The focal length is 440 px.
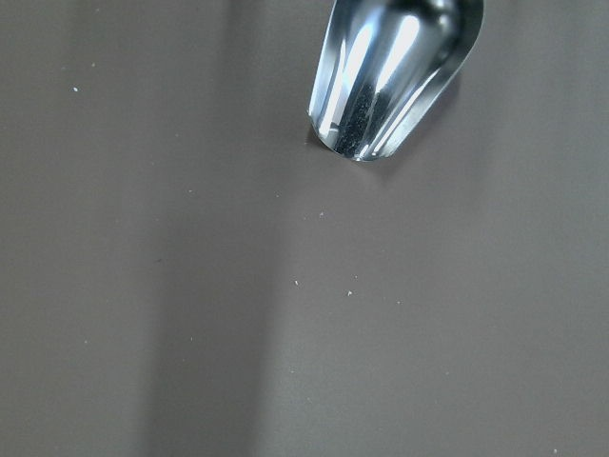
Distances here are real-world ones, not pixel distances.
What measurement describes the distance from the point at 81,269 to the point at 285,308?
0.162 metres

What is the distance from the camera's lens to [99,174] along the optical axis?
1.119 feet

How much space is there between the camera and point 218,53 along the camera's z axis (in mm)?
337

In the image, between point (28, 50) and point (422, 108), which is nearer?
point (422, 108)

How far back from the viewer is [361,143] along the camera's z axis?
316mm

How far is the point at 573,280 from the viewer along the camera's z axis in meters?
0.324

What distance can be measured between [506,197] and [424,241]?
0.224ft

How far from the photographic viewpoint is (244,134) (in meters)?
0.336

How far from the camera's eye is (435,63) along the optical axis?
0.303m

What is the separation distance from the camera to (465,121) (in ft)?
1.075

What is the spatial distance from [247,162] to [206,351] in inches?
5.85

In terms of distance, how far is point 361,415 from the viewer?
332mm

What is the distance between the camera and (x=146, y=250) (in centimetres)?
34.0

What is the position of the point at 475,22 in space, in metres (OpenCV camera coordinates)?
(0.114, -0.138, 0.295)

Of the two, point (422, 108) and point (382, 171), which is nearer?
point (422, 108)

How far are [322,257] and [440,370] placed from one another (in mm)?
122

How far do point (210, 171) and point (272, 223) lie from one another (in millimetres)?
62

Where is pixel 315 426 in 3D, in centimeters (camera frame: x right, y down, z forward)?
(0.7, 15.1, 33.4)

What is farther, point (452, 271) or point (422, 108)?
point (452, 271)

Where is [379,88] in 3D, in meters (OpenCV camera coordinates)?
(0.052, -0.098, 0.309)

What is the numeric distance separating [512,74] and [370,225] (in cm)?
15.3
